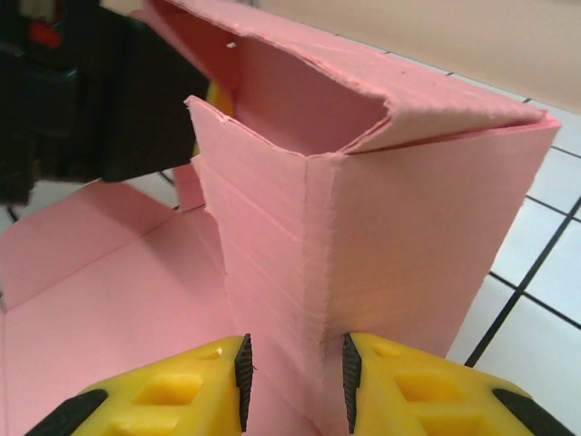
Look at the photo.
**Question:** Can you tell how far the box at (363, 210) is from the camera in millimeters? Answer in JSON.
**Answer:** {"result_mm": 72}

**Question:** What distance separates the spot at (551, 81) from the camera in millimeters? Answer in JSON.
**Answer:** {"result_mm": 429}

**Question:** What is the distance between the spot at (566, 242) and the spot at (492, 30), measured point to point in millimeters? Answer in JSON.
**Answer:** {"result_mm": 335}

**Question:** Need depth of the spot at (492, 30) from the camera. Use millimeters. Answer in JSON.
**Answer:** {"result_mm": 450}

**Question:** What distance separates the box at (363, 210) from the spot at (551, 81) in millimeters? Answer in JSON.
**Answer:** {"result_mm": 496}

